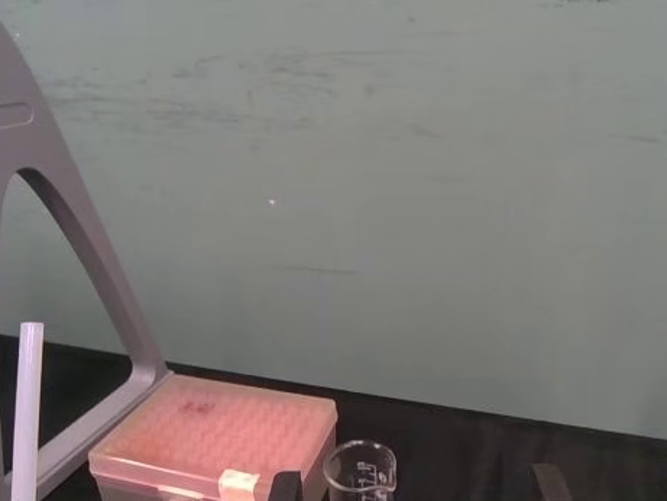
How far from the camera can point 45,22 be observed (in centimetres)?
74.0

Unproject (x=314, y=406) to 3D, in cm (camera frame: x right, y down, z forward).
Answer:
(-1.1, 9.4, 34.1)

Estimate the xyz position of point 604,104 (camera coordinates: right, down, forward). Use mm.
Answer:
(271, -146, 557)

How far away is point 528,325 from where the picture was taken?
2.180ft

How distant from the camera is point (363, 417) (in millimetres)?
408

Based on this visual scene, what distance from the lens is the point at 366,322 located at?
29.12 inches

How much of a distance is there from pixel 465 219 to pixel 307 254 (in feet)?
0.677

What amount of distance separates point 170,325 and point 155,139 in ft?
0.883

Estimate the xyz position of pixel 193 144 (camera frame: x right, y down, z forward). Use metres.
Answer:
(-0.172, -0.130, 0.731)

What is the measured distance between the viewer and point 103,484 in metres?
0.314

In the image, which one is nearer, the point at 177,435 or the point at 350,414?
the point at 177,435

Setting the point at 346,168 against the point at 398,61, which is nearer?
the point at 398,61

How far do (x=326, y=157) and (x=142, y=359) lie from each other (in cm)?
33.3

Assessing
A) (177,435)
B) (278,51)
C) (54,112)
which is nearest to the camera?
(177,435)

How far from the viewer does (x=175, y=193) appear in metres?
0.765

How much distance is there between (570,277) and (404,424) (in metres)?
0.330

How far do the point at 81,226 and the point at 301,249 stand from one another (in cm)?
38.2

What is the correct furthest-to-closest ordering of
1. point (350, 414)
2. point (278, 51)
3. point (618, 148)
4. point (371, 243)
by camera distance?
point (371, 243) → point (278, 51) → point (618, 148) → point (350, 414)

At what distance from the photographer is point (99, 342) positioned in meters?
0.893

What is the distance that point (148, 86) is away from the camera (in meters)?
0.723

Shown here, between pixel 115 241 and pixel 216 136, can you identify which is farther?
pixel 115 241

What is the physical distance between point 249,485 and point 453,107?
1.504 ft

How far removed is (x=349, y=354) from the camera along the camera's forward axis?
2.519 feet
